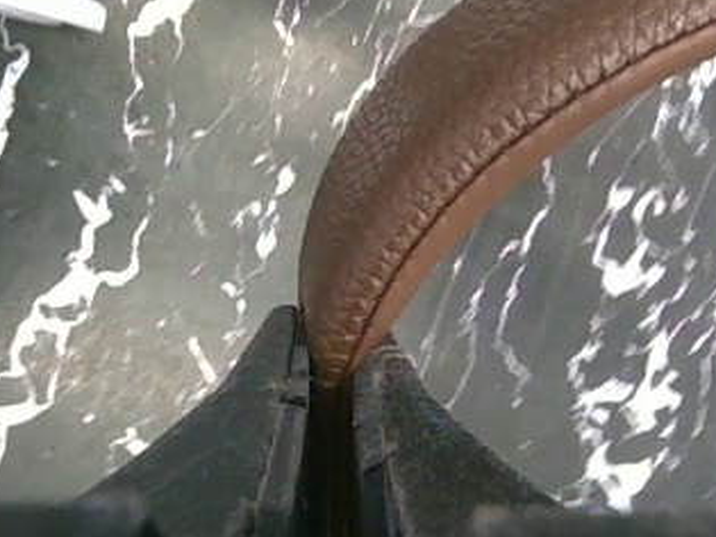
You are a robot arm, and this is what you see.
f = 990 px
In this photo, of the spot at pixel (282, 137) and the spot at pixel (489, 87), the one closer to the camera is the spot at pixel (489, 87).
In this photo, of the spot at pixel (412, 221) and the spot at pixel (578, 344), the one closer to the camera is the spot at pixel (412, 221).
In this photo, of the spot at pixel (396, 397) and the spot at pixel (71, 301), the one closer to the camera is the spot at pixel (396, 397).
